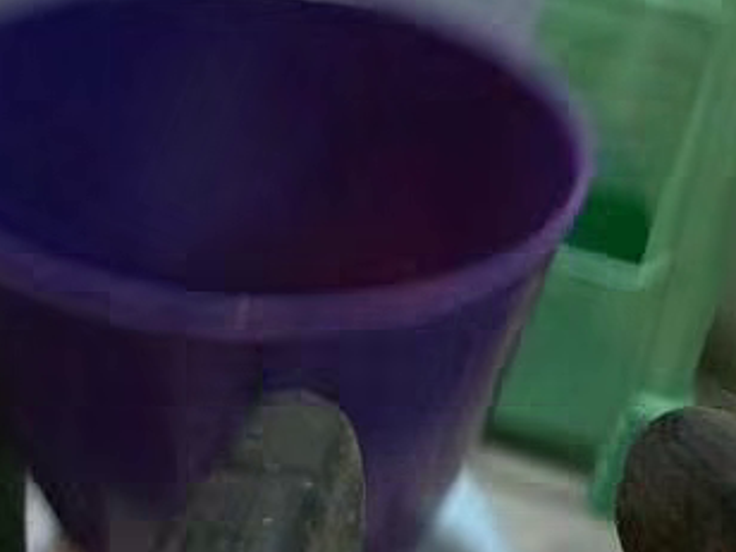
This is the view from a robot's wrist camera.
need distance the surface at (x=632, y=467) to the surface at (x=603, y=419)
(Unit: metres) 0.912 metres.
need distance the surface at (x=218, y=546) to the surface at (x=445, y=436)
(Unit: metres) 0.333 metres.
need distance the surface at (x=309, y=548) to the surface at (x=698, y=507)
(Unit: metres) 0.034 metres.
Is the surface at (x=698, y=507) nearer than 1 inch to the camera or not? No.
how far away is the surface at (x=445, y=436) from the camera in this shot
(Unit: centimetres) 39.4 centimetres.
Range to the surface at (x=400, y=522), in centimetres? 42.8 centimetres.
